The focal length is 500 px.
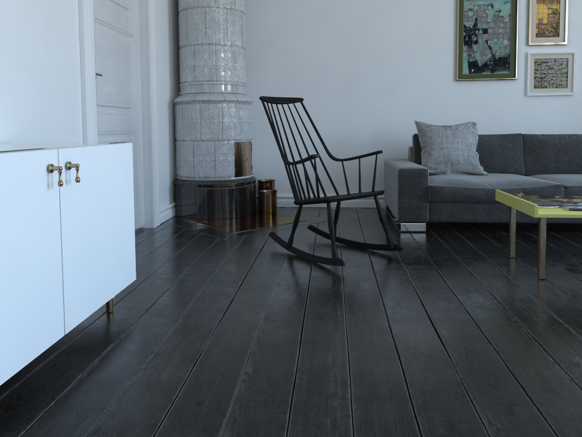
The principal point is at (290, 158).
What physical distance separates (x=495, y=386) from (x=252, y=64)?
3.87 meters

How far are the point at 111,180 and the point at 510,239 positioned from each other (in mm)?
2296

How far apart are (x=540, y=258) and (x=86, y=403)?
7.19 ft

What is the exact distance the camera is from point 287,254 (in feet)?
10.2

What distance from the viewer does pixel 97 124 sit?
3185 millimetres

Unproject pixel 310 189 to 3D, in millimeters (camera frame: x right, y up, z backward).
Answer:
(188, -305, -4936)

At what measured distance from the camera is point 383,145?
485 cm

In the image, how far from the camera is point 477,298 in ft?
7.57

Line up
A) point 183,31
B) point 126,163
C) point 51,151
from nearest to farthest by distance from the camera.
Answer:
point 51,151 → point 126,163 → point 183,31

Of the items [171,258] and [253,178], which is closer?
[171,258]

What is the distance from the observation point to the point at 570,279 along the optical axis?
8.47ft

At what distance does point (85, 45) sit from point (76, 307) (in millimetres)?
1689

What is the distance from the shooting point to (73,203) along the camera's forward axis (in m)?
1.69

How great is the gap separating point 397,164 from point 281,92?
4.83 feet

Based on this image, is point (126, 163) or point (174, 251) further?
point (174, 251)

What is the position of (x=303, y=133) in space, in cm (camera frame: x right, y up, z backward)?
(13, 25, -491)

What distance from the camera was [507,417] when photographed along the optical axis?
1.37m

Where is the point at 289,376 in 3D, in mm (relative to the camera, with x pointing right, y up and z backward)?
(-5, -696, -1598)

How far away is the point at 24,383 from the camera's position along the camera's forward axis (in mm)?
1567

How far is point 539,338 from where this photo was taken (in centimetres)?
187

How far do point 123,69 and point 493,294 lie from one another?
110 inches

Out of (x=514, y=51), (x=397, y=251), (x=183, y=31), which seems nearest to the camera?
(x=397, y=251)

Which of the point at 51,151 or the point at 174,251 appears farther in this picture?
the point at 174,251
